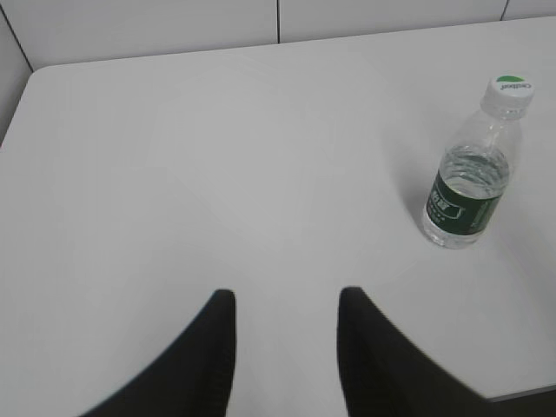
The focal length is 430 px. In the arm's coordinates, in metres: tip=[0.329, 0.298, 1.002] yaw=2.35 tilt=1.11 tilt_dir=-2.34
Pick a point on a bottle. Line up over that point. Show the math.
Bottle: at (478, 164)
Spot straight below the gripper: below the image
Gap right in the image ≈ 0.158 m
Gap up in the image ≈ 0.211 m
Image right, in the arm's axes = (cos(yaw), sin(yaw)) = (cos(2.35), sin(2.35)) = (-0.703, 0.711)
Image up, in the arm's axes = (-sin(yaw), cos(yaw)) = (-0.711, -0.703)
Move = gap right * image right + gap up * image up = 0.158 * (-0.703, 0.711) + 0.211 * (-0.711, -0.703) = (-0.261, -0.036) m
New position = tip + move = (0.329, 0.298) + (-0.261, -0.036) = (0.068, 0.262) m
Length of the move = sqrt((-0.261)^2 + (-0.036)^2) = 0.263 m
Lined up before moving (within 0.02 m)? 0.263 >= 0.02, so no
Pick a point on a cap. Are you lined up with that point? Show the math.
Cap: at (508, 95)
Spot straight below the gripper: below the image
Gap right in the image ≈ 0.163 m
Gap up in the image ≈ 0.218 m
Image right, in the arm's axes = (cos(yaw), sin(yaw)) = (cos(2.35), sin(2.35)) = (-0.703, 0.711)
Image up, in the arm's axes = (-sin(yaw), cos(yaw)) = (-0.711, -0.703)
Move = gap right * image right + gap up * image up = 0.163 * (-0.703, 0.711) + 0.218 * (-0.711, -0.703) = (-0.270, -0.037) m
New position = tip + move = (0.329, 0.298) + (-0.270, -0.037) = (0.059, 0.261) m
Length of the move = sqrt((-0.270)^2 + (-0.037)^2) = 0.273 m
Lined up (within 0.02 m)? 0.273 >= 0.02, so no
